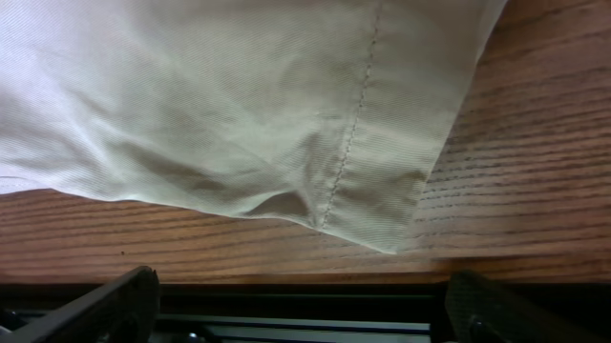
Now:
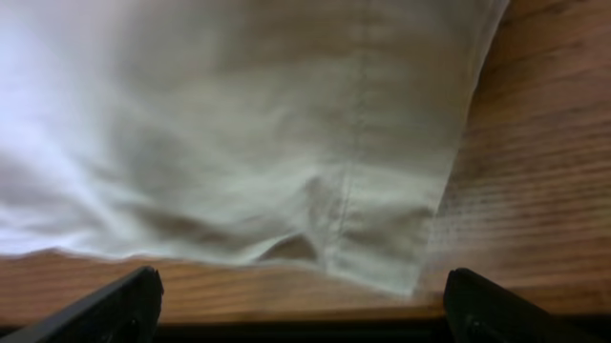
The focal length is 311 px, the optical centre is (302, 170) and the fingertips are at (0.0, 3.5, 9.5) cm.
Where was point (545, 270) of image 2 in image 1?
[549, 236]
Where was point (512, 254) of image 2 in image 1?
[517, 220]
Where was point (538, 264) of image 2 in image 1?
[543, 230]
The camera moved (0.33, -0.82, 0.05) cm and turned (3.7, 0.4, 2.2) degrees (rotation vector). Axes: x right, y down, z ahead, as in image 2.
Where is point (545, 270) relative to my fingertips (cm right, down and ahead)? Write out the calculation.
Match in image 1: (549, 236)
Lens distortion: small
With the camera's turn undone = (549, 236) rotated by (-3.7, -0.4, -2.2) degrees = (552, 247)
Disparity in y = 247 - 270 = -23 px
Pixels from centre = 247 - 170 = 77 px
Depth = (focal length * move down - pixels from centre * move ahead) / disparity = (311 * (-0.82) - 77 * 0.05) / (-23) = (-255.02 - 3.85) / (-23) = -258.87 / (-23) = 11.3 cm
Right of the camera ≈ 9.0 cm
Down from the camera ≈ 3.7 cm
From the fingertips = (right, down, depth) - fingertips = (9.0, 3.7, 11.3) - (0.0, 3.5, 9.5) = (9.0, 0.2, 1.8) cm
Between the fingers? no
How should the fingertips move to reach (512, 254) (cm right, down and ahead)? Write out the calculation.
Match in image 1: (517, 220)
Lens distortion: small
With the camera's turn undone = (517, 220) rotated by (-3.7, -0.4, -2.2) degrees = (518, 232)
Disparity in y = 232 - 254 = -22 px
Pixels from centre = 232 - 170 = 62 px
Depth = (focal length * move down - pixels from centre * move ahead) / disparity = (311 * (-0.82) - 62 * 0.05) / (-22) = (-255.02 - 3.1) / (-22) = -258.12 / (-22) = 11.7 cm
Right of the camera = (x - centre x) * depth / focal length = (512 - 302) * 11.7 / 311 = 7.9 cm
Down from the camera = (y - centre y) * depth / focal length = (254 - 170) * 11.7 / 311 = 3.2 cm
From the fingertips = (right, down, depth) - fingertips = (7.9, 3.2, 11.7) - (0.0, 3.5, 9.5) = (7.9, -0.3, 2.2) cm
Between the fingers? no
